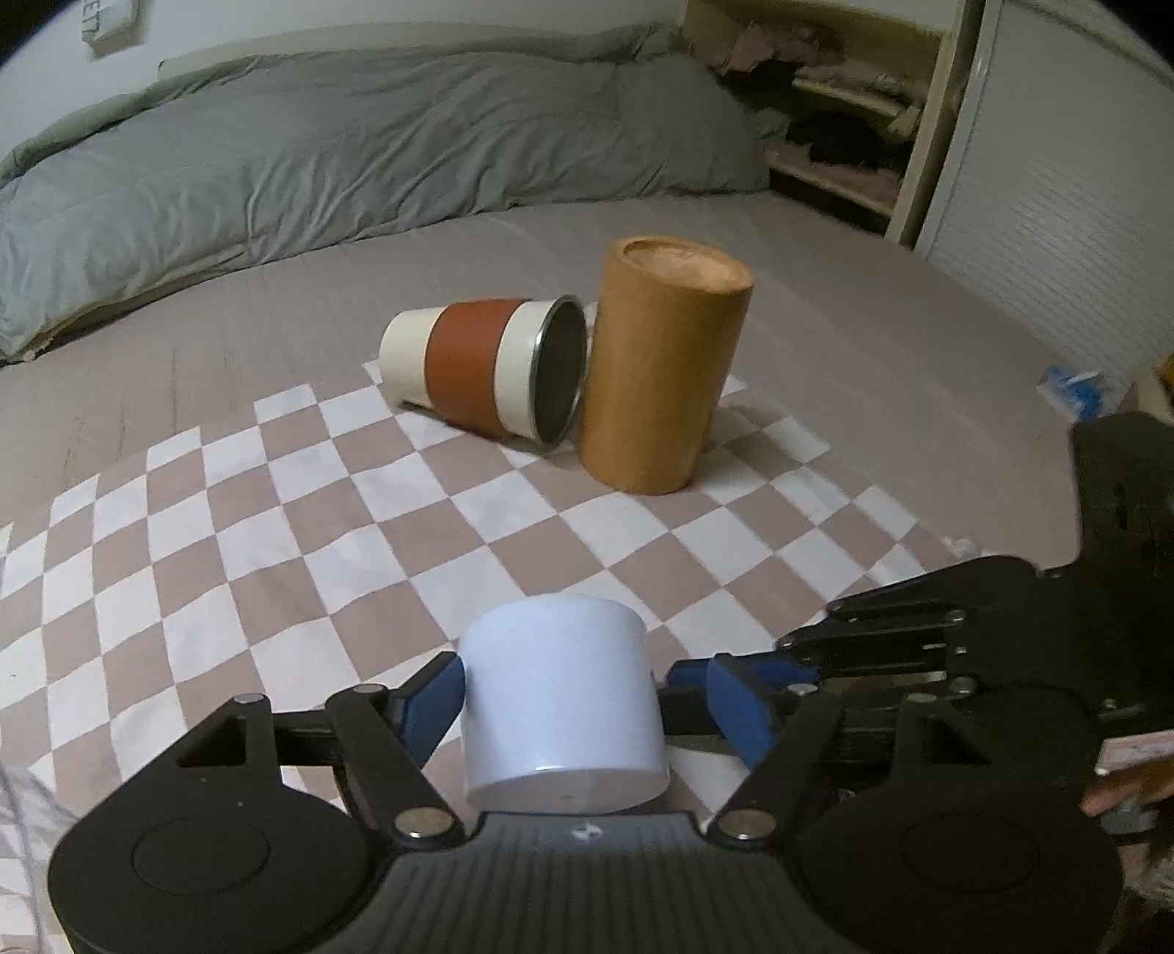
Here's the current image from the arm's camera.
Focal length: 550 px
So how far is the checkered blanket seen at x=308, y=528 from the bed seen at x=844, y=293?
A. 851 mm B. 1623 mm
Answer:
A
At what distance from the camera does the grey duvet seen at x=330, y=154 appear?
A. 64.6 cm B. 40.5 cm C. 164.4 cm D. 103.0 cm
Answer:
A
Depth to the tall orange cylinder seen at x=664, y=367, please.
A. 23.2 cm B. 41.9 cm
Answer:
A
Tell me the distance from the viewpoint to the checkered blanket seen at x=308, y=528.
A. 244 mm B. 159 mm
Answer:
A
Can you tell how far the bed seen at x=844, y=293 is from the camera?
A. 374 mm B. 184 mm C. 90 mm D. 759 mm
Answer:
D
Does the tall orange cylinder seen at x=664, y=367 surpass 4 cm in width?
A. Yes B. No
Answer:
A
